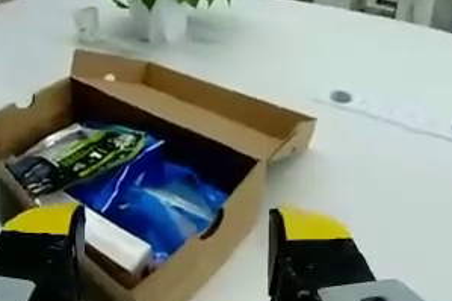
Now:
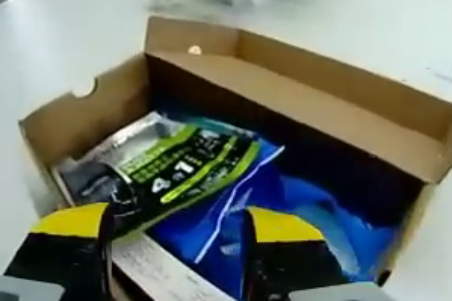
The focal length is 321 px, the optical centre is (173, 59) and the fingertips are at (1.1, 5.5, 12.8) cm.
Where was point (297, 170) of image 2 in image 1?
[176, 158]
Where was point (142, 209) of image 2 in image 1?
[65, 180]
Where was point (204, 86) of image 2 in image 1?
[114, 103]
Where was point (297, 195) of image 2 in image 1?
[172, 172]
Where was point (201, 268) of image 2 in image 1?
[106, 215]
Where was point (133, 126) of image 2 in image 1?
[60, 133]
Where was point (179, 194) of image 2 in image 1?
[91, 170]
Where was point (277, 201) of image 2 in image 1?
[160, 177]
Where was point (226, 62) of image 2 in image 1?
[133, 87]
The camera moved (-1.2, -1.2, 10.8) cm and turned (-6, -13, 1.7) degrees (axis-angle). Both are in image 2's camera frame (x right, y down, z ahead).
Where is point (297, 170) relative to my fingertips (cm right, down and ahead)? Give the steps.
Match in image 1: (176, 158)
Lens distortion: too large to triangulate
Depth by eye ≈ 20.4 cm
Right of the camera ≈ 8.7 cm
Down from the camera ≈ 7.8 cm
Offset = (right, down, depth) − fingertips = (8.7, 7.8, 20.4) − (1.1, 5.5, 12.8) = (7.6, 2.3, 7.6) cm
Between the fingers? no
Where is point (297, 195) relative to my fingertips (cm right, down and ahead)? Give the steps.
Match in image 1: (172, 172)
Lens distortion: too large to triangulate
Depth by eye ≈ 18.6 cm
Right of the camera ≈ 8.1 cm
Down from the camera ≈ 9.0 cm
Offset = (right, down, depth) − fingertips = (8.1, 9.0, 18.6) − (1.1, 5.5, 12.8) = (7.0, 3.5, 5.8) cm
Between the fingers? no
